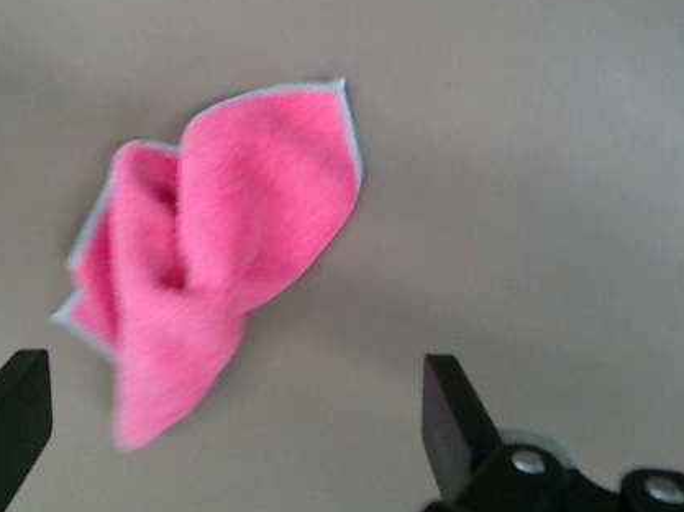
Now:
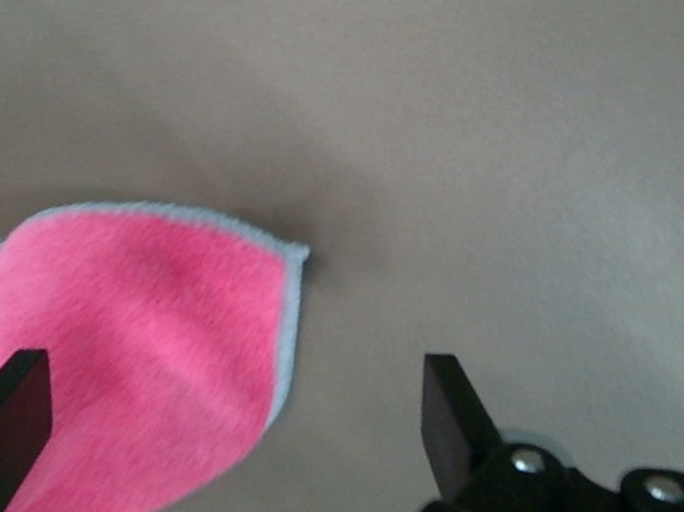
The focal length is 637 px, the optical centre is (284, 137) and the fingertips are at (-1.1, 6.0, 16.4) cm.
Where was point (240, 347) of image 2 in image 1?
[327, 149]
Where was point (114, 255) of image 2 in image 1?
[244, 119]
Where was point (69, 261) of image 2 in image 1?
[223, 130]
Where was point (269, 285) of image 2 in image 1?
[331, 110]
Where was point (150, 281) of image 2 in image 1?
[267, 127]
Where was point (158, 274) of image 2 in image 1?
[270, 123]
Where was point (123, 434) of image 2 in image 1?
[283, 216]
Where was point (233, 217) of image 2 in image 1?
[299, 81]
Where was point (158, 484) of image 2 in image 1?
[313, 238]
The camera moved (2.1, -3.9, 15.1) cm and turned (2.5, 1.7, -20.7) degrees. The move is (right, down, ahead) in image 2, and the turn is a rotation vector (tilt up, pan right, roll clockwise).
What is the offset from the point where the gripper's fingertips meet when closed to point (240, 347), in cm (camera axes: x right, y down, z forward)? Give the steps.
Same point in image 1: (327, 149)
Lens distortion: small
Corrected for the turn = (327, 149) rotated by (-2.5, -1.7, 20.7) degrees = (297, 187)
Shift in y = 187 - 347 = -160 px
Pixels from centre = 187 - 137 = 50 px
Depth = (focal length * move down - pixels from centre * move ahead) / shift = (637 * (-3.9) - 50 * 15.1) / (-160) = (-2484.3 - 755) / (-160) = -3239.3 / (-160) = 20.2 cm
Right of the camera = (x - centre x) * depth / focal length = (240 - 284) * 20.2 / 637 = -1.4 cm
Down from the camera = (y - centre y) * depth / focal length = (347 - 137) * 20.2 / 637 = 6.7 cm
Offset = (right, down, depth) - fingertips = (-1.4, 6.7, 20.2) - (-1.1, 6.0, 16.4) = (-0.3, 0.7, 3.8) cm
Would closing now pinch that exact spot? no
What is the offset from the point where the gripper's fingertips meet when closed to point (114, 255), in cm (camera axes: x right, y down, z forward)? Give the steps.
Same point in image 1: (244, 119)
Lens distortion: small
Corrected for the turn = (244, 119) rotated by (-2.5, -1.7, 20.7) degrees = (229, 130)
Shift in y = 130 - 255 = -125 px
Pixels from centre = 130 - 137 = -7 px
Depth = (focal length * move down - pixels from centre * move ahead) / shift = (637 * (-3.9) - (-7) * 15.1) / (-125) = (-2484.3 - (-105.7)) / (-125) = -2378.6 / (-125) = 19.0 cm
Right of the camera = (x - centre x) * depth / focal length = (114 - 284) * 19.0 / 637 = -5.1 cm
Down from the camera = (y - centre y) * depth / focal length = (255 - 137) * 19.0 / 637 = 3.5 cm
Offset = (right, down, depth) - fingertips = (-5.1, 3.5, 19.0) - (-1.1, 6.0, 16.4) = (-4.0, -2.5, 2.6) cm
Would closing now pinch that exact spot? no
